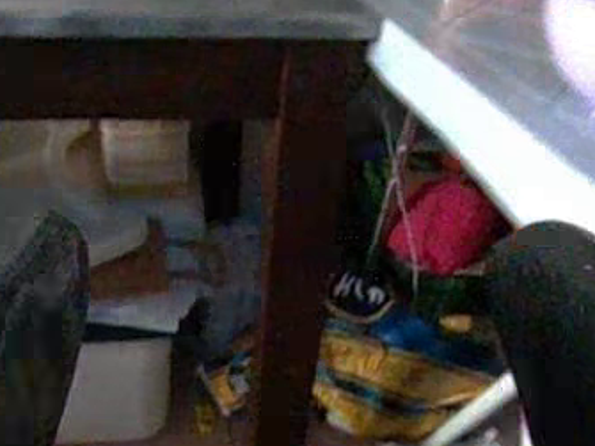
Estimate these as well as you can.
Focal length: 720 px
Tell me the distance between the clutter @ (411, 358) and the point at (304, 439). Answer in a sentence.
The actual distance between the clutter @ (411, 358) and the point at (304, 439) is close to 18.5 cm.
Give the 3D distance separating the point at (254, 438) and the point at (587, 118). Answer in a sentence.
Going straight from the point at (254, 438) to the point at (587, 118) covers 52.5 cm.
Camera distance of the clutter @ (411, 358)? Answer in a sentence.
From where the picture was taken, the clutter @ (411, 358) is about 89.0 cm away.
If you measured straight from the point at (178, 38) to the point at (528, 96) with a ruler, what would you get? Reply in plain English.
Straight-line distance, the point at (178, 38) to the point at (528, 96): 23.1 cm.
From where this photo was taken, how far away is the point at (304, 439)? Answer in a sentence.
The depth of the point at (304, 439) is 77.8 cm.
